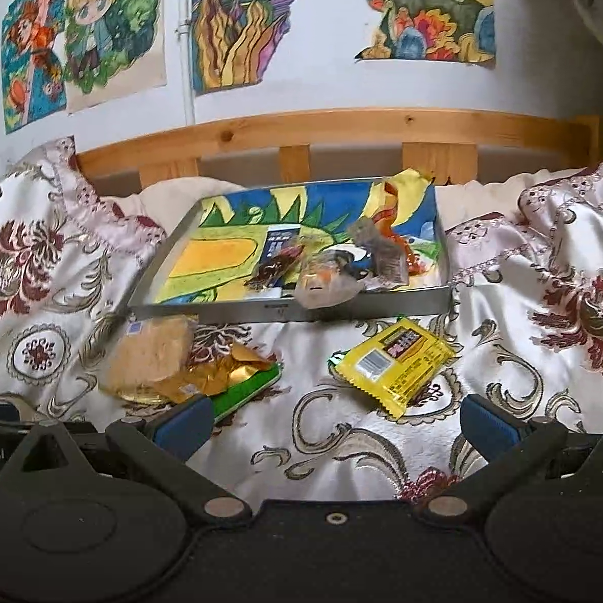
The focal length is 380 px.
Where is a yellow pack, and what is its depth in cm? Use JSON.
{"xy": [397, 359], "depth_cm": 25.9}
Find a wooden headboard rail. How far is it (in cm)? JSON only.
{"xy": [333, 130], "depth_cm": 53.5}
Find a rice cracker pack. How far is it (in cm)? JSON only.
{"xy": [149, 352], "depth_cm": 32.4}
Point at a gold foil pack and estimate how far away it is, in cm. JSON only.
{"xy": [216, 370], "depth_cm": 29.5}
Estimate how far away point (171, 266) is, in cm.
48.7
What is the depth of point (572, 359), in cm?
25.0
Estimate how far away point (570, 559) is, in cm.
3.6
